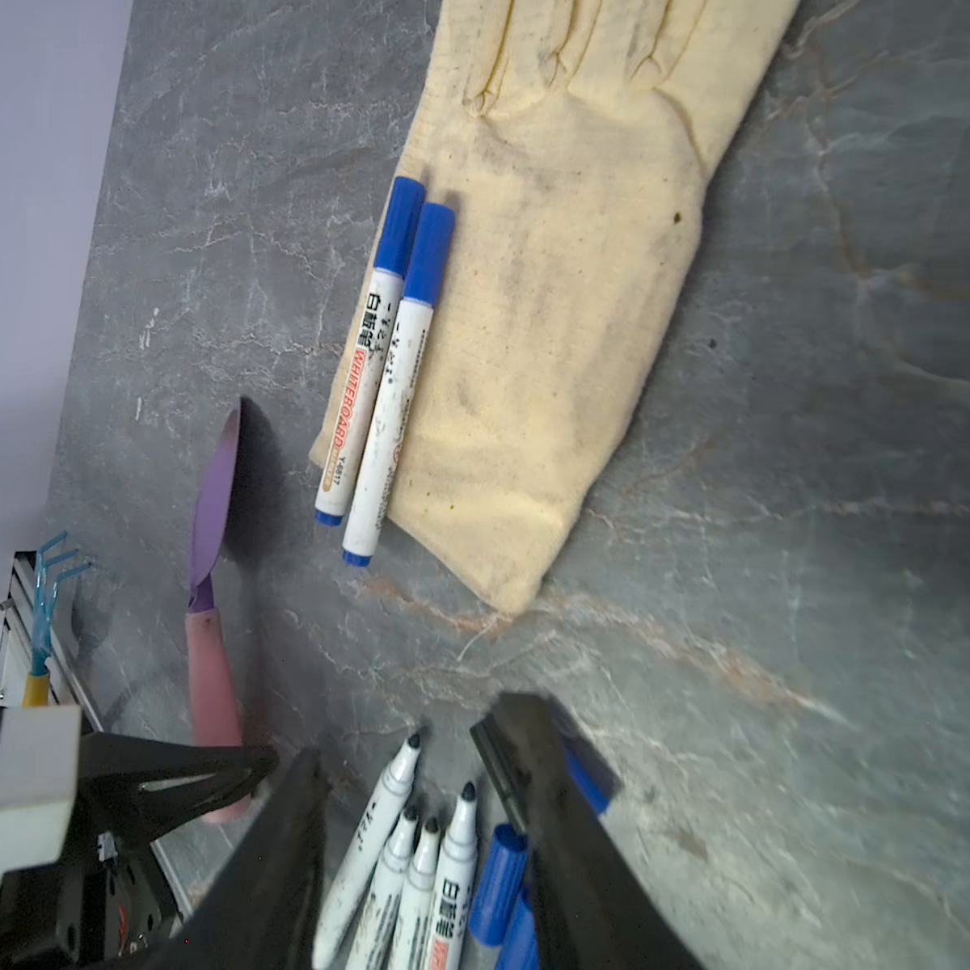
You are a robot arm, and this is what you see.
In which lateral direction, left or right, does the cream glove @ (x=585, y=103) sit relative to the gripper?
Right
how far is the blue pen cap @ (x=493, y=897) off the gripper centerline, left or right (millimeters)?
24 millimeters to the right
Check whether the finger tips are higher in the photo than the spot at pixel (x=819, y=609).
Nope
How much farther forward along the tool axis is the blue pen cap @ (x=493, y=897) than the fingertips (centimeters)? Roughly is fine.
4 centimeters
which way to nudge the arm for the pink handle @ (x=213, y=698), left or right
Left
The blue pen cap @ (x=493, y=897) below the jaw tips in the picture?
Yep
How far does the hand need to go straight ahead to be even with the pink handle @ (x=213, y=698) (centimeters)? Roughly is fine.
14 centimeters
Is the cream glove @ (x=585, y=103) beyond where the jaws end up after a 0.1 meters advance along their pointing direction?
Yep
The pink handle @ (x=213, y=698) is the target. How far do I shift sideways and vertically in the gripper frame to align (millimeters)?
107 millimeters to the left, then 140 millimeters down
